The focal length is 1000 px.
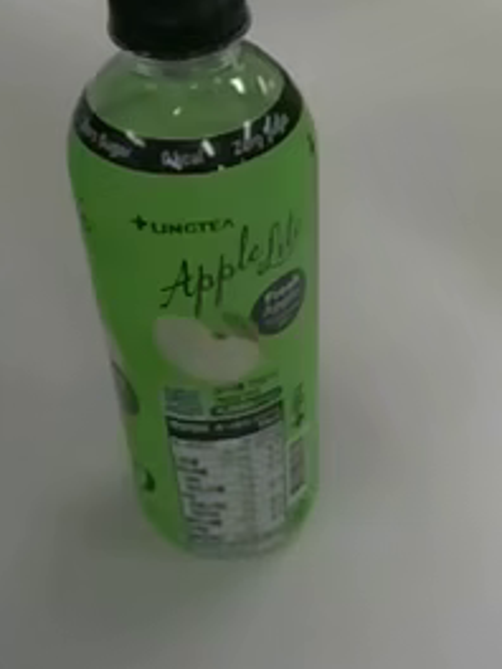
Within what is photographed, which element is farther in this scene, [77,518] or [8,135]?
[8,135]

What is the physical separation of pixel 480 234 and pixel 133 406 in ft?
0.710

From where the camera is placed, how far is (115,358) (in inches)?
11.13

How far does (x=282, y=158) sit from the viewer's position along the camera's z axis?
23.2 cm

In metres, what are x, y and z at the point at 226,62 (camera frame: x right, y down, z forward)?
(-0.005, -0.062, 0.224)

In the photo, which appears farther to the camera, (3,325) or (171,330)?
(3,325)

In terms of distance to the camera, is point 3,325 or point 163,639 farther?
point 3,325

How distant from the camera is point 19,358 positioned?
1.325ft

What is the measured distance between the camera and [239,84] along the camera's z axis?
0.744ft

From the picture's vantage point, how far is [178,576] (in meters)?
0.331

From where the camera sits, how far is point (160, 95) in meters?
0.223

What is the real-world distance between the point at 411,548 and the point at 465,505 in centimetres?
2.6

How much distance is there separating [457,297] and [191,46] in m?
0.232

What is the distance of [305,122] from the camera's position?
241mm

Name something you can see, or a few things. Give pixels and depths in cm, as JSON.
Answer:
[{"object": "bottle", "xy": [201, 302], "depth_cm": 24.8}]

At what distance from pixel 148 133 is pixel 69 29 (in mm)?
399

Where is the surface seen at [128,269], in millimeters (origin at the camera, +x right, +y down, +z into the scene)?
(-30, -16, 245)

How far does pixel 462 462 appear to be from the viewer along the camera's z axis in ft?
1.173
